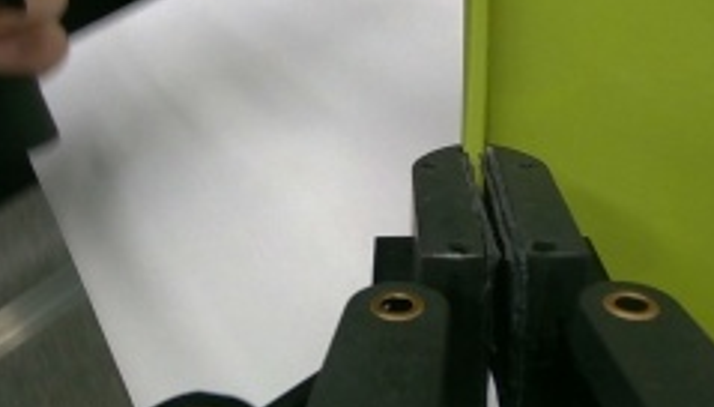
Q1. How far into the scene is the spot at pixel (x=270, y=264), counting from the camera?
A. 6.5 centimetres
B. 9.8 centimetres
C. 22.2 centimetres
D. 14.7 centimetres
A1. C. 22.2 centimetres

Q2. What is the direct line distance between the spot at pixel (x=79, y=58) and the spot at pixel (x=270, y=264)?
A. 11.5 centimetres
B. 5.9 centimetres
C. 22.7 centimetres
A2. C. 22.7 centimetres

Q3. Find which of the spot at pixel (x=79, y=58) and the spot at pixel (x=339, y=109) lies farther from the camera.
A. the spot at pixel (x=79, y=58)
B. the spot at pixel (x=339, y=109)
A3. A. the spot at pixel (x=79, y=58)

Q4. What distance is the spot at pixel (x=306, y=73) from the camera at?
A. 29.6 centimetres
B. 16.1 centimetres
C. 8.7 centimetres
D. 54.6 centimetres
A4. A. 29.6 centimetres

